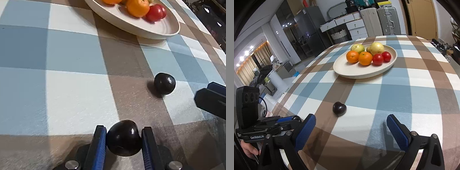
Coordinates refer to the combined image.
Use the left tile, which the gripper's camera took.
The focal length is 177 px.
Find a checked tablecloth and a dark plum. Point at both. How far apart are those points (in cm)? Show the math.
Checked tablecloth: at (14, 55), depth ~ 17.2 cm
Dark plum: at (123, 138), depth ~ 12.4 cm
Gap in the image plane ~ 14.5 cm
Depth gap = 17.2 - 12.4 = 4.8 cm
Straight-line distance = sqrt(gap in the image plane**2 + depth gap**2) = sqrt(14.5**2 + 4.8**2) = 15.3 cm
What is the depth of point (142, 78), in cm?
24.5
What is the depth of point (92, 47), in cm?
23.8
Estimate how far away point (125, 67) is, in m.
0.244
